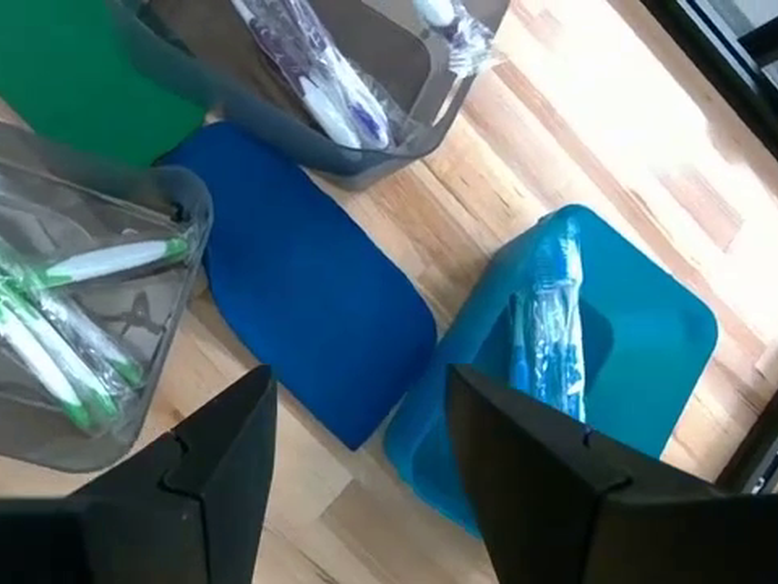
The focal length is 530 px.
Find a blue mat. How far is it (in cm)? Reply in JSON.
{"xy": [310, 309], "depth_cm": 32.1}
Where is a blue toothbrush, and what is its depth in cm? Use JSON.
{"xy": [551, 331], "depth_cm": 30.5}
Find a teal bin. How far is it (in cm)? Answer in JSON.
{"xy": [650, 347], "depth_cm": 34.2}
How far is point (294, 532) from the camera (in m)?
0.309
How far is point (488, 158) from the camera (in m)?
0.362
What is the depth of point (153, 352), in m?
0.291
